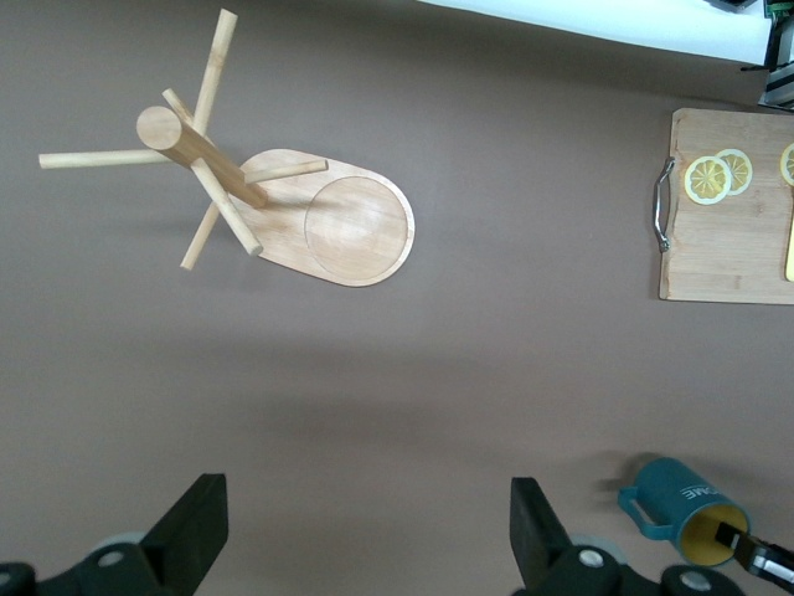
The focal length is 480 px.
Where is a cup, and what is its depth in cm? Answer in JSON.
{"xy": [671, 503], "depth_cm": 53.3}
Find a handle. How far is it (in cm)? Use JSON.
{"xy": [627, 497], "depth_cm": 59.6}
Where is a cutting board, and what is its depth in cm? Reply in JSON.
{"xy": [728, 245], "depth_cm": 60.2}
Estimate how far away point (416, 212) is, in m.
0.58
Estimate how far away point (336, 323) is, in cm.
57.8
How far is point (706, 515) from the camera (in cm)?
52.6
